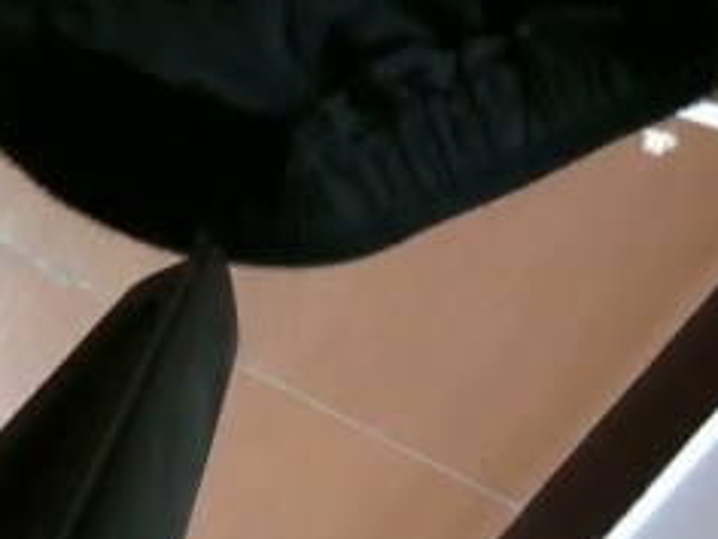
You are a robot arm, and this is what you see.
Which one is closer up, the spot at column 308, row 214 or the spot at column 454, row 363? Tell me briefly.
The spot at column 308, row 214 is closest.

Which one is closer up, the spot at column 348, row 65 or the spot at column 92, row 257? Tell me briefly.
The spot at column 348, row 65 is closest.

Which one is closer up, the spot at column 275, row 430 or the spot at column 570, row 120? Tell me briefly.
The spot at column 570, row 120 is closest.

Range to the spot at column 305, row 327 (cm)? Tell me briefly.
About 72.4cm from the camera.

